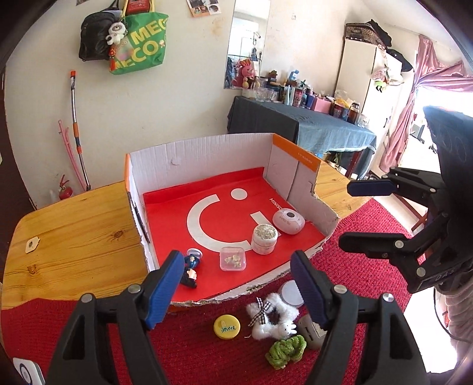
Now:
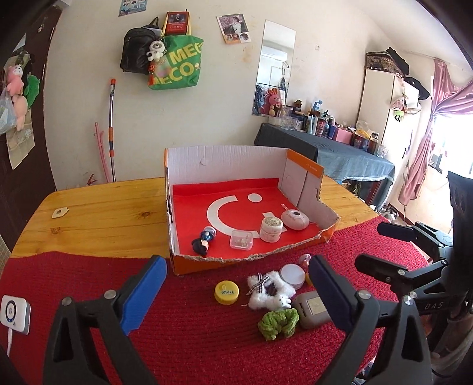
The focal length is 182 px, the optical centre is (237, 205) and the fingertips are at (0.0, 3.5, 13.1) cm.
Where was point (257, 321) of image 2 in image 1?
[264, 352]
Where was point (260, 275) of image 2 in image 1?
[259, 302]
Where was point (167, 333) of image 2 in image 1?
[176, 378]
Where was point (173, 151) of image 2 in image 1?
[136, 155]
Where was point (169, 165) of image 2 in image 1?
[134, 174]
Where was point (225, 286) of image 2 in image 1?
[224, 322]
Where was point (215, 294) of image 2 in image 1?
[215, 332]
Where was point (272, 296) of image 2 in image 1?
[275, 324]
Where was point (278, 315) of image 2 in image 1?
[286, 347]
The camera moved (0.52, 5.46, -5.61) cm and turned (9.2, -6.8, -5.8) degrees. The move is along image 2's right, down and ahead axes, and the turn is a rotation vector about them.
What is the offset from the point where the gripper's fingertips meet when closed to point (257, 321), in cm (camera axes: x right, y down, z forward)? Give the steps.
In image 1: (264, 352)
Lens distortion: too large to triangulate
Depth by eye ≈ 17.9 cm
Right of the camera ≈ 2.4 cm
Down from the camera ≈ 13.4 cm
From the fingertips = (right, down, depth) - fingertips = (2.4, 13.4, 17.9) - (0.0, 3.5, 13.1) = (2.4, 9.9, 4.8) cm
Between the fingers? no
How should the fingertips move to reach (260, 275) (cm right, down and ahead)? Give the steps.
In image 1: (259, 302)
Lens distortion: too large to triangulate
Depth by eye ≈ 22.3 cm
Right of the camera ≈ 3.0 cm
Down from the camera ≈ 9.1 cm
From the fingertips = (right, down, depth) - fingertips = (3.0, 9.1, 22.3) - (0.0, 3.5, 13.1) = (3.0, 5.6, 9.2) cm
Between the fingers? no
